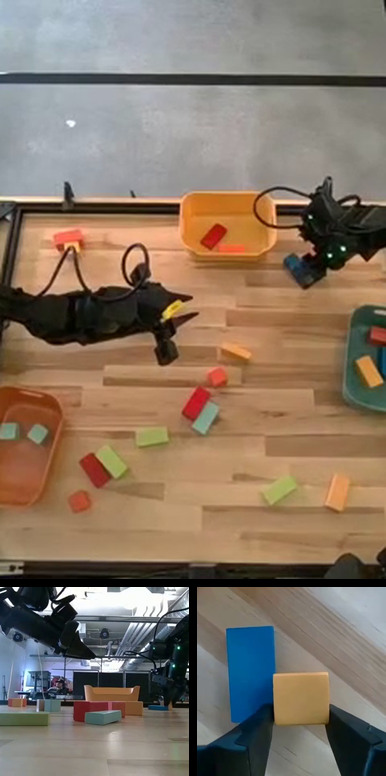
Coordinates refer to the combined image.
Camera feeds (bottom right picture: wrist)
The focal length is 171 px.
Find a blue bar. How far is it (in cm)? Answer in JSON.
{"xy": [250, 672], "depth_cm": 10.4}
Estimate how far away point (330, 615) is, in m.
0.12
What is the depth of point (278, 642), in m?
0.12
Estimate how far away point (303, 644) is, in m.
0.12
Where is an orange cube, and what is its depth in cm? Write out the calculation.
Pixel: (300, 698)
Edges: (273, 699), (329, 697)
Size in pixels = √((329 − 273)² + (699 − 697)²) = 56 px
Real size ≈ 3.0 cm
Depth = focal length × real size / size in pixels = 171 × 3.0 / 56 = 9.2 cm
